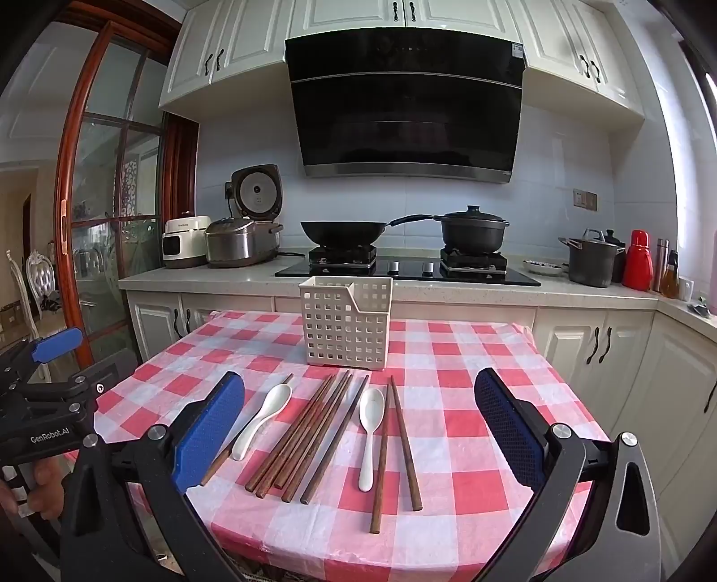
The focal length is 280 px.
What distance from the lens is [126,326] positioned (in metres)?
1.020

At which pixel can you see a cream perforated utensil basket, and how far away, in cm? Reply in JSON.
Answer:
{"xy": [346, 323], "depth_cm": 45.0}

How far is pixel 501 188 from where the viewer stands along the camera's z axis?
110.8 cm

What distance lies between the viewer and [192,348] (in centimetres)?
52.7

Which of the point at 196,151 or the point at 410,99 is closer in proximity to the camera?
the point at 410,99

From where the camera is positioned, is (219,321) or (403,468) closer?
(403,468)

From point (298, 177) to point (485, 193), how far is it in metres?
0.892

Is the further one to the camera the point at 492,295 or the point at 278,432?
the point at 492,295

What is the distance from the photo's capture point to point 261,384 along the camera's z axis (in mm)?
418

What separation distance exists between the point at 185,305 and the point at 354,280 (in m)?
0.681

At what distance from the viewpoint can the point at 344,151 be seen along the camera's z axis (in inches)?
40.83

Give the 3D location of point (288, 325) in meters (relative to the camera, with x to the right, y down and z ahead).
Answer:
(-0.178, 0.073, 0.677)

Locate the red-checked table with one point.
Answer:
[471,403]

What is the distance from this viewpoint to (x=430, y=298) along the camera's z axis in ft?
2.216

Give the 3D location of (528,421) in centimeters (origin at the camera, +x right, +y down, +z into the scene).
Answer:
(5.4, 4.0, 7.0)

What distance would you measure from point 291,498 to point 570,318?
2.715 feet

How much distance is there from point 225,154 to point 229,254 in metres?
0.722

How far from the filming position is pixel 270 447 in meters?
0.284

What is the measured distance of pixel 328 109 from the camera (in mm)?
910
